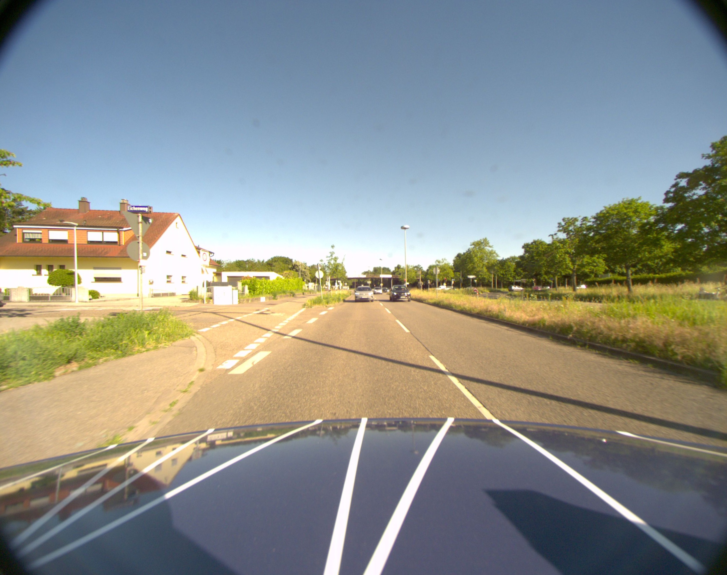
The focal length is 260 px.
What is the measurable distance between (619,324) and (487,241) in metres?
64.0

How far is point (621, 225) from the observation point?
2720 cm

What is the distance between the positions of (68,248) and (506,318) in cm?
2938

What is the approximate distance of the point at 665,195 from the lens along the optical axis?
20423mm

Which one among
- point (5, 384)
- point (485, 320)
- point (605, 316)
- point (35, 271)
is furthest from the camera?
point (35, 271)

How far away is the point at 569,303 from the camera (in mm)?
10191

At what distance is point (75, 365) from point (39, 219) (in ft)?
93.9

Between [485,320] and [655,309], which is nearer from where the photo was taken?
[655,309]

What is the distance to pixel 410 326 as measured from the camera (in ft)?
33.3

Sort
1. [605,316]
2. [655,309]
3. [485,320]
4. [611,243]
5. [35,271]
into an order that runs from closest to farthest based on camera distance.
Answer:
[655,309]
[605,316]
[485,320]
[35,271]
[611,243]

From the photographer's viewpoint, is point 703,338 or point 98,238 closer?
point 703,338

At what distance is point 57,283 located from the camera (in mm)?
17221

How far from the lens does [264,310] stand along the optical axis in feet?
48.7

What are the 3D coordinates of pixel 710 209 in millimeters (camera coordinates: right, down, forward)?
(29172, -6820, 21540)

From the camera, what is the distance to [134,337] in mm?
5665

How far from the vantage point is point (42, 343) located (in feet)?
14.9

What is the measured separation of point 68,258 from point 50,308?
813 cm

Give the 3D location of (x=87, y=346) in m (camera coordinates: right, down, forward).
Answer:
(-5.66, 1.13, 5.21)

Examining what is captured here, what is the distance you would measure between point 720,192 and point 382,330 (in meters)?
26.0

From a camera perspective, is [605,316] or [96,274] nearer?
[605,316]

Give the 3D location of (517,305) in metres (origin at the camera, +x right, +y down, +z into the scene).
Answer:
(7.64, 0.75, 12.80)

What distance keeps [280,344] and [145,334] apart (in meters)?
3.11

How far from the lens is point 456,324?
10.4m
